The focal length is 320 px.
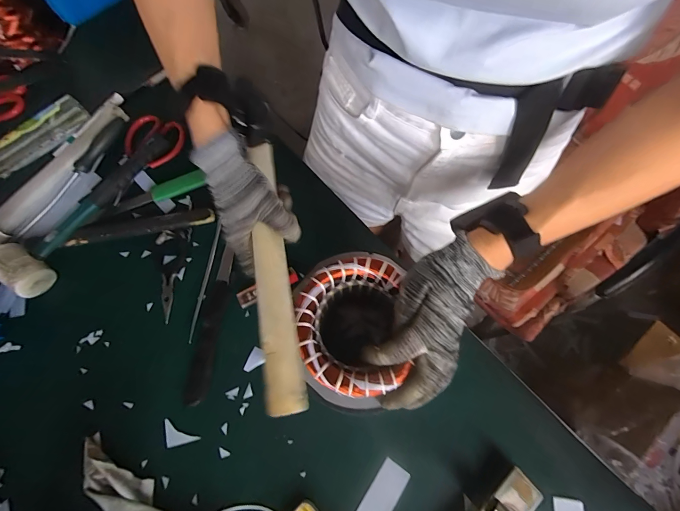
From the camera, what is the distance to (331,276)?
1.028ft

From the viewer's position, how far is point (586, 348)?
1.047 metres

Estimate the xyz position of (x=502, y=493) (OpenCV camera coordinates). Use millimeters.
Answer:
(177, 259, 351)

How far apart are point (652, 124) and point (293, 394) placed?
342mm

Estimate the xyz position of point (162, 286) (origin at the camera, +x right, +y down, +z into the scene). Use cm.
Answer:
(-24.7, 4.3, 44.9)

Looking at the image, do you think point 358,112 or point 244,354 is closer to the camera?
point 358,112

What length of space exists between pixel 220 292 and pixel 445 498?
1.236 ft

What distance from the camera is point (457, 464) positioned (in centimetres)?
38.4

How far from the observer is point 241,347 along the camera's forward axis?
1.403ft

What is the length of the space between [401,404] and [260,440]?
21.0cm

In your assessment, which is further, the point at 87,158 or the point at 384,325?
the point at 87,158

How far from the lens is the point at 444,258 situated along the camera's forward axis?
297mm

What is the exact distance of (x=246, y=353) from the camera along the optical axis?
427 mm

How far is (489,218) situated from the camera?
0.301 meters

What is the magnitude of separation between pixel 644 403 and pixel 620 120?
75.5 centimetres

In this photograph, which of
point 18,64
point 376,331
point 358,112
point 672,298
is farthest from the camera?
point 672,298

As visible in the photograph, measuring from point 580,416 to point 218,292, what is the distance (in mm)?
795

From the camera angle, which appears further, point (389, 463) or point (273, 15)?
point (273, 15)

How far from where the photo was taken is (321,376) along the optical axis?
28.4 centimetres

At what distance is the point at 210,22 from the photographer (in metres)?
0.302

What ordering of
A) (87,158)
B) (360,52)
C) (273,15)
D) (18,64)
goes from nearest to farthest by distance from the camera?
(360,52) < (87,158) < (18,64) < (273,15)

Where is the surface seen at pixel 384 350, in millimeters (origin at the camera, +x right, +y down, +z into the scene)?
(38, 82, 280)

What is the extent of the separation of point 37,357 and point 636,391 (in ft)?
3.681
